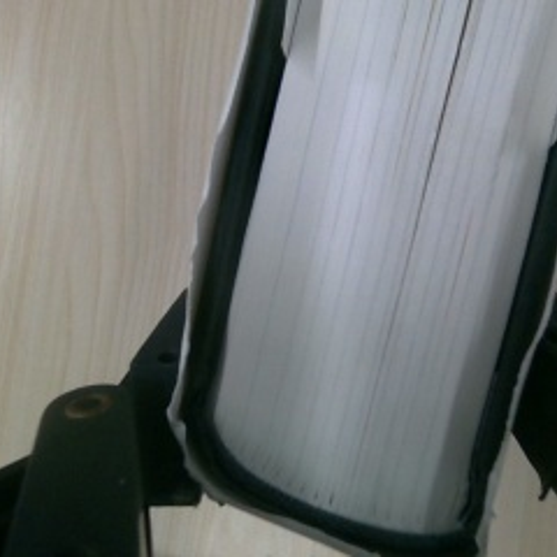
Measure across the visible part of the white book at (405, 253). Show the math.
True size ≈ 4.1 cm
Endpoints: (248, 214), (516, 281)
Size in pixels = √((516 - 248)² + (281 - 214)²) = 276 px
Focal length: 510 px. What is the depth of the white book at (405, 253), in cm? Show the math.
Depth = focal length × true size / size in pixels = 510 × 4.1 / 276 = 7.6 cm
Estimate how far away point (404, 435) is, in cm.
7.5
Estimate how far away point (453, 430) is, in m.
0.075
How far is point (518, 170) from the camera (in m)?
0.071
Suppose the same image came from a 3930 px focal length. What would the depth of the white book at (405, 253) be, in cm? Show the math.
Depth = focal length × true size / size in pixels = 3930 × 4.1 / 276 = 58.4 cm
